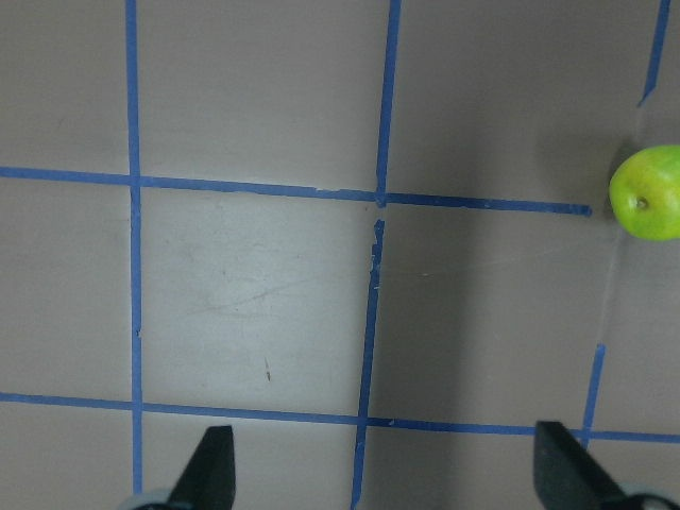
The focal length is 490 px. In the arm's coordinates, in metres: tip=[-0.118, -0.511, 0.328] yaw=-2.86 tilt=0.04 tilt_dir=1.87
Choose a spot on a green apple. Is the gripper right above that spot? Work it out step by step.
Green apple: pixel (645, 183)
Spot straight below the gripper: (357, 261)
Offset right in the picture ~ 0.244 m
Offset up in the picture ~ 0.074 m
Picture right, in the arm's axes = (cos(yaw), sin(yaw)) = (cos(-2.86), sin(-2.86)) = (-0.961, -0.278)
Picture up, in the arm's axes = (-sin(yaw), cos(yaw)) = (0.278, -0.961)
Move = offset right * picture right + offset up * picture up = 0.244 * (-0.961, -0.278) + 0.074 * (0.278, -0.961) = (-0.214, -0.139) m
New position = tip + move = (-0.118, -0.511) + (-0.214, -0.139) = (-0.332, -0.650) m
Distance to move = sqrt((-0.214)**2 + (-0.139)**2) = 0.255 m
Lined up (within 0.02 m)? 0.255 >= 0.02, so no
